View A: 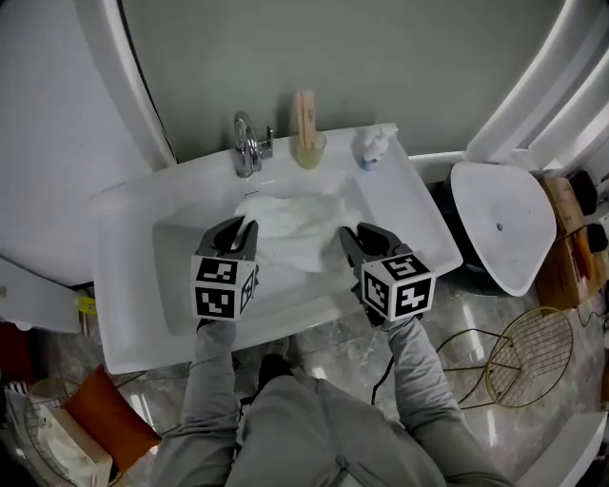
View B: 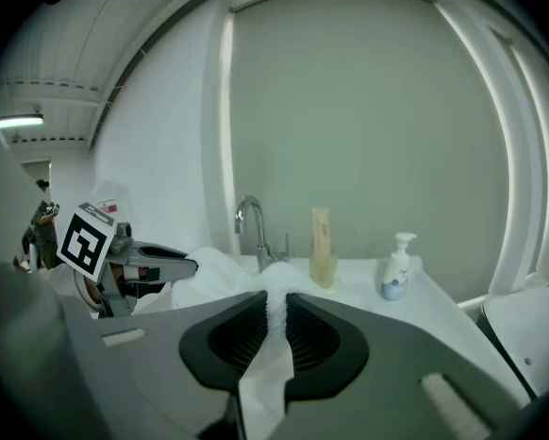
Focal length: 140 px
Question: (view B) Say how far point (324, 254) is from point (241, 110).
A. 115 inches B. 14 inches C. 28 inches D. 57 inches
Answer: C

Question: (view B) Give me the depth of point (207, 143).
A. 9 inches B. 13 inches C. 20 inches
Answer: C

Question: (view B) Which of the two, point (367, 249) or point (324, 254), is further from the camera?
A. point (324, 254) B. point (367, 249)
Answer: B

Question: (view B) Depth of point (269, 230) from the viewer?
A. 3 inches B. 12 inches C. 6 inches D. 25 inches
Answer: D

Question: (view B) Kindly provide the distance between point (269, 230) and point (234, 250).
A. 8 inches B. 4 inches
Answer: A

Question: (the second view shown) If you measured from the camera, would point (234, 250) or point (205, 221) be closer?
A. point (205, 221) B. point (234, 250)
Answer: A

